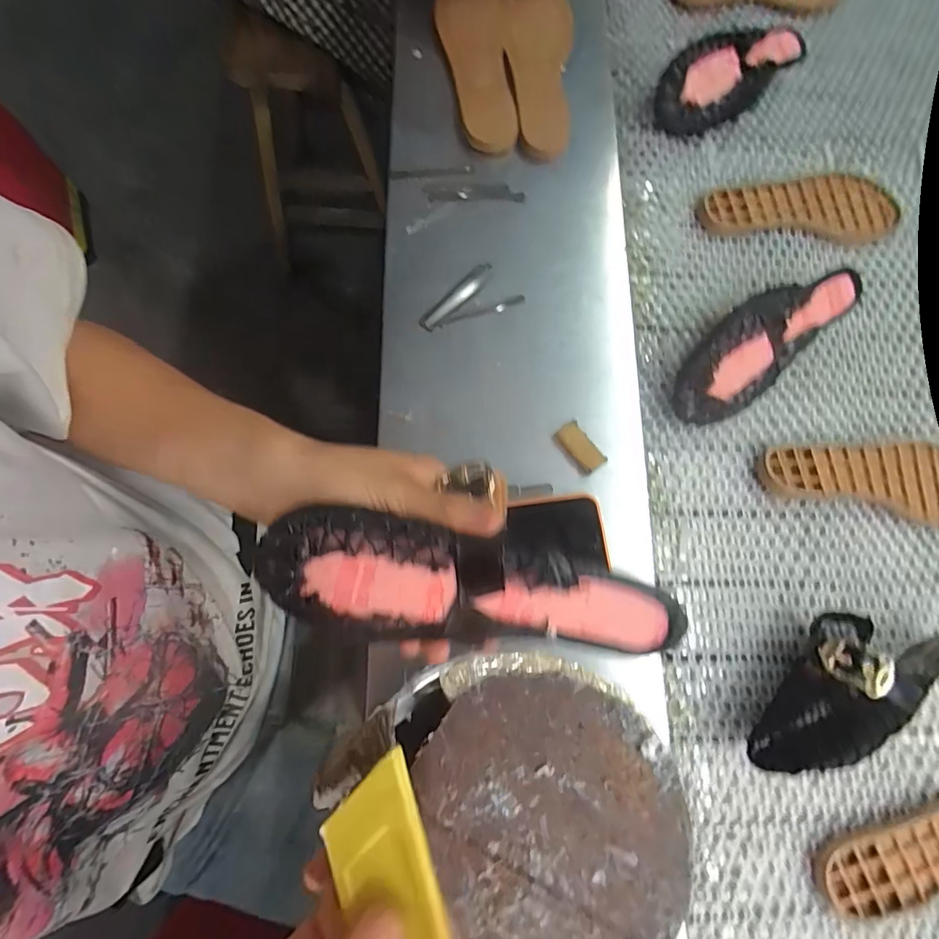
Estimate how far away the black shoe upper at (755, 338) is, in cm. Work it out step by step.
Endpoints: (687, 424), (848, 269)
Actual span ≈ 21.7 cm
Span in the image = sqrt((848 - 687)^2 + (424 - 269)^2) = 223 px
Focal length ≈ 490 px
Distance = focal length * actual span / span in the image = 490 * 21.7 / 223 = 47.7 cm
